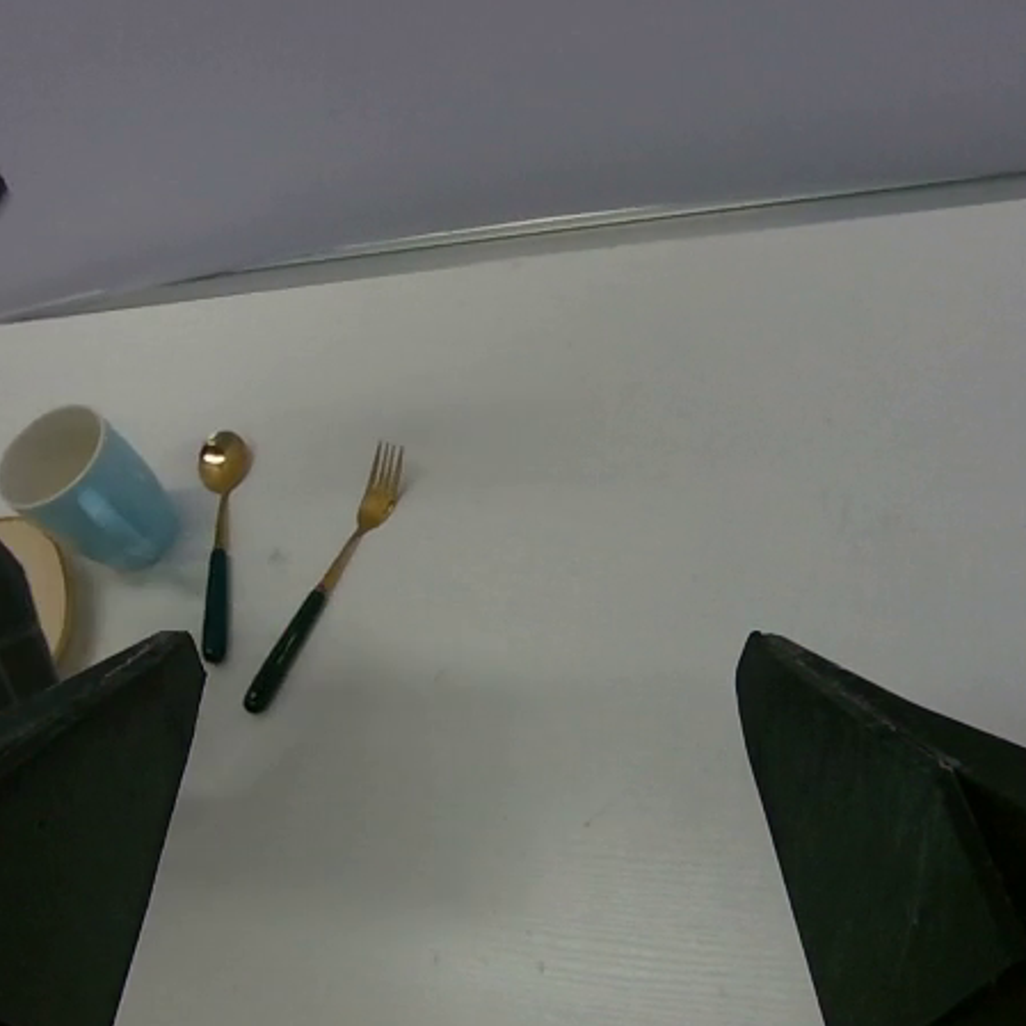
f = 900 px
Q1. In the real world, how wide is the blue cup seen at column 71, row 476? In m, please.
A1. My estimate is 0.073 m.

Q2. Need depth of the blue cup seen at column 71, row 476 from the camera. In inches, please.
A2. It's 23.5 in away.

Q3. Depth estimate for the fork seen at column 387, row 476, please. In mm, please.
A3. Approximately 595 mm.

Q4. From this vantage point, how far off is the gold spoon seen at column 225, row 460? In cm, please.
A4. It's about 63.8 cm away.

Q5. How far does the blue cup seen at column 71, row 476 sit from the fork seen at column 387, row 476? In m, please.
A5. That's roughly 0.210 m.

